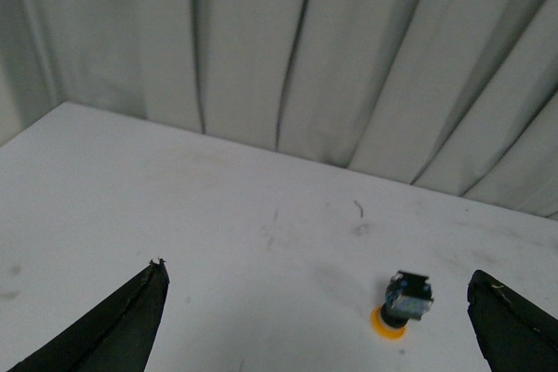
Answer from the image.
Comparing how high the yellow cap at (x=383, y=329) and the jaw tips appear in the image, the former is lower.
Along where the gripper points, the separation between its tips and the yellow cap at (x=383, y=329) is 18.7cm.
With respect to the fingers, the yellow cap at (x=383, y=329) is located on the right.
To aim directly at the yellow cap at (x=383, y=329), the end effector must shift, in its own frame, down.
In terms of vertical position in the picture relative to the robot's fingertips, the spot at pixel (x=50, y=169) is further up.
